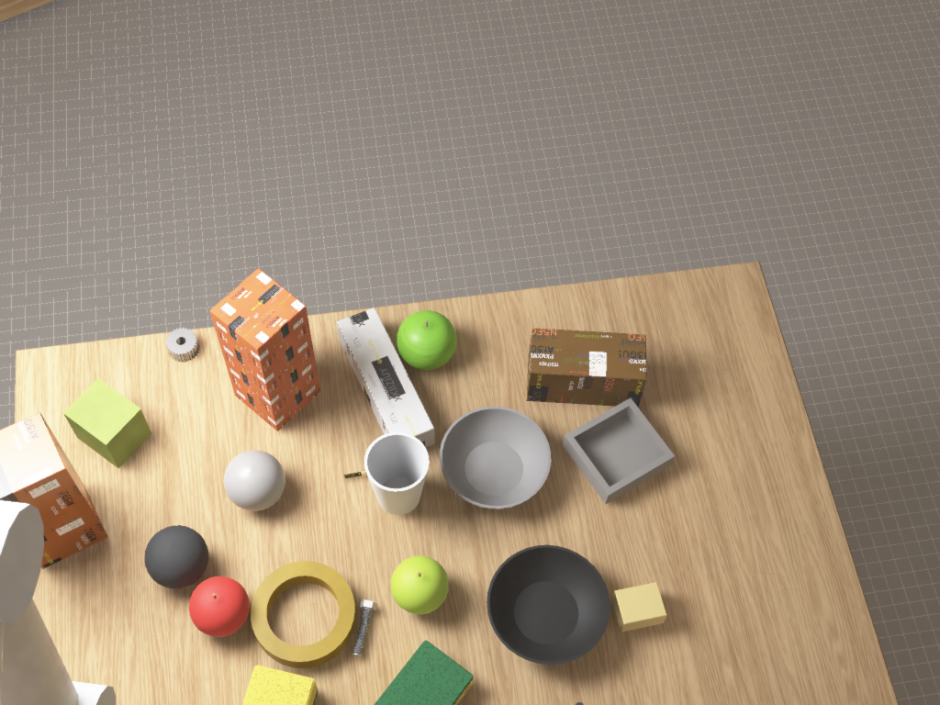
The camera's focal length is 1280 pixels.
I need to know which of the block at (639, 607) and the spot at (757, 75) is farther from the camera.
the spot at (757, 75)
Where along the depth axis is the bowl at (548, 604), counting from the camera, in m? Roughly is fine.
approx. 1.4 meters
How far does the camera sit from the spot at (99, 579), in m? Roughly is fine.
approx. 1.4 meters
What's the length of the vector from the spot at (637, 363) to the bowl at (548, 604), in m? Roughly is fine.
approx. 0.3 meters
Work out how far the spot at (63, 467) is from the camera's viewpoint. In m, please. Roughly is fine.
approx. 1.2 meters
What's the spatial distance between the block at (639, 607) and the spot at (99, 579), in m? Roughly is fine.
approx. 0.6 meters
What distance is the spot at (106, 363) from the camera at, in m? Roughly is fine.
approx. 1.5 meters
